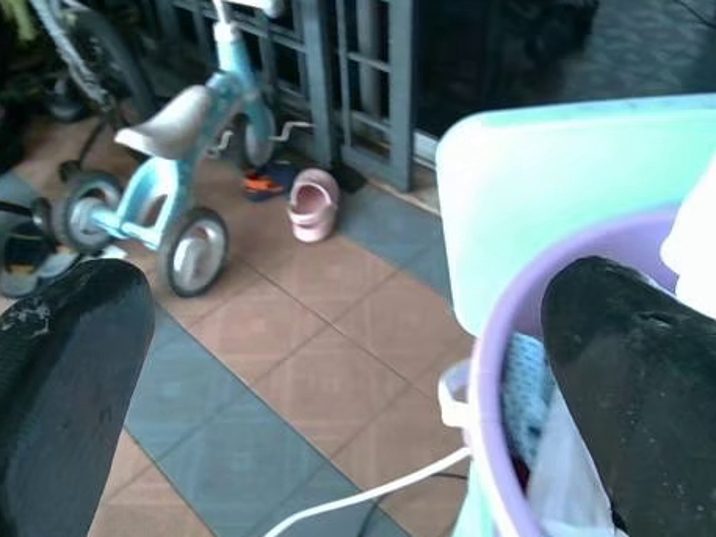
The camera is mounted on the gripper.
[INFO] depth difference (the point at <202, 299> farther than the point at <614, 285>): 109 cm.
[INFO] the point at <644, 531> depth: 8 cm.
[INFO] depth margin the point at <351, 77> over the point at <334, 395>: 26 cm.
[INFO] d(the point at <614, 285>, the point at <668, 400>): 2 cm.
